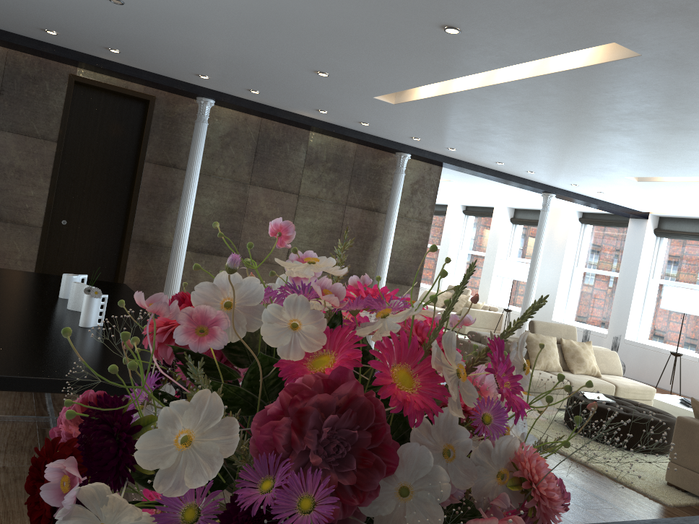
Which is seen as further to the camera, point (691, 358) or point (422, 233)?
point (691, 358)

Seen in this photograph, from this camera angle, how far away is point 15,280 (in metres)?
4.88

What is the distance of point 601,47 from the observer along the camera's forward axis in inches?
173

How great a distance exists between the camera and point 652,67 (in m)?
4.27

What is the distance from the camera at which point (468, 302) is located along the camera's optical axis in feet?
44.3

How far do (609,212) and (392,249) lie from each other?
4634mm

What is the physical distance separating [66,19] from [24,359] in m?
4.18

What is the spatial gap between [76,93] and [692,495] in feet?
24.7

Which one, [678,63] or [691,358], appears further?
[691,358]

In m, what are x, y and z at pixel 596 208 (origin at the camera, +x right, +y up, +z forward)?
(4.45, 0.95, 11.51)

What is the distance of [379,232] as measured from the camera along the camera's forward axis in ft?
31.2

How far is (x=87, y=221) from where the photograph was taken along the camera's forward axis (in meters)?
7.84

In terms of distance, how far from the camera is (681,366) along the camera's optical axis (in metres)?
10.7

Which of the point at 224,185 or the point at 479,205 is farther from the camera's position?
the point at 479,205

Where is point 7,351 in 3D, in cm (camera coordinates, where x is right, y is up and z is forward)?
(-150, -39, 281)

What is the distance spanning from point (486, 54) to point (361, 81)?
66.5 inches

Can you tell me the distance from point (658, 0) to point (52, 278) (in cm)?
478

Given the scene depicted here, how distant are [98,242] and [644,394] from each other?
7050 mm

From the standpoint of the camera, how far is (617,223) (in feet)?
41.0

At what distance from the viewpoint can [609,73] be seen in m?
4.56

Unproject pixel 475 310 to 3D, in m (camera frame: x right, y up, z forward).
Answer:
(2.65, -1.02, 13.47)

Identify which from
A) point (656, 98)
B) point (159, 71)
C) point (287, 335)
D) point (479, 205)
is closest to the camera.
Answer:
point (287, 335)

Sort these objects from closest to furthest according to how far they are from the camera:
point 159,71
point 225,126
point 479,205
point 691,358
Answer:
point 159,71, point 225,126, point 691,358, point 479,205
